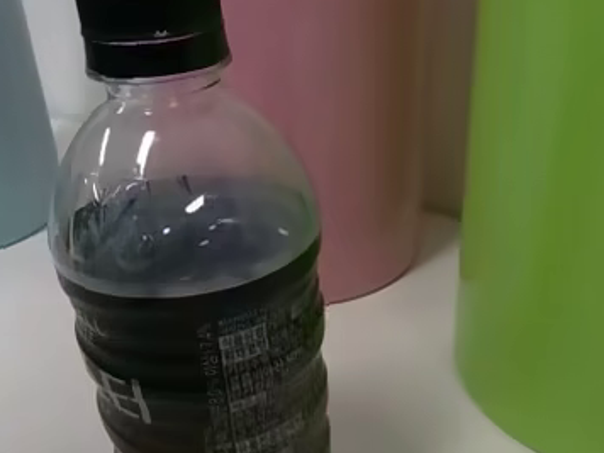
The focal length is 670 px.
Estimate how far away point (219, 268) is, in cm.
14.6
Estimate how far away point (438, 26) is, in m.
0.39
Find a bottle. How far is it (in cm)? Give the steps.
Location: (199, 304)
Edge pixels: (60, 283), (318, 270)
Span in pixels = sqrt((318 - 60)^2 + (283 - 270)^2) = 258 px
Real span: about 6.2 cm
Distance = focal length * real span / span in pixels = 670 * 6.2 / 258 = 16.1 cm
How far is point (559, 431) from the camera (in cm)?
24.7
